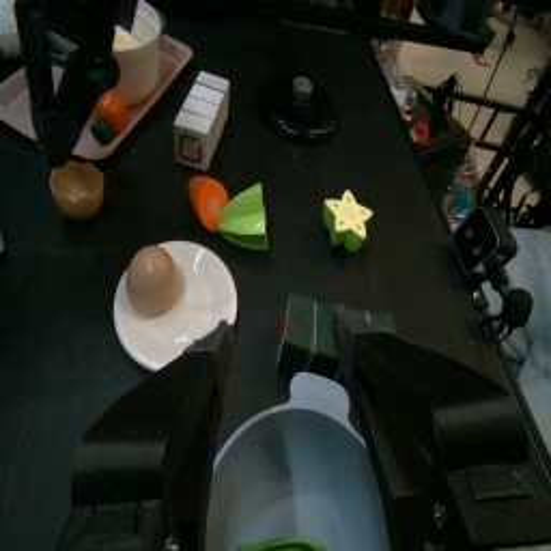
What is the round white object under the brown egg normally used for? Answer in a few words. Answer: Serving or holding food
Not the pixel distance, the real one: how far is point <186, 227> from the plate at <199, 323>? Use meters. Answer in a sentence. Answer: The plate at <199, 323> lies at a distance from point <186, 227> of about 0.096 m.
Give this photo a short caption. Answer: Toy food on a black table
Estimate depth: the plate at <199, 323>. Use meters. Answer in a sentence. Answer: Relative to the camera, the plate at <199, 323> sits at a depth of 0.310 m.
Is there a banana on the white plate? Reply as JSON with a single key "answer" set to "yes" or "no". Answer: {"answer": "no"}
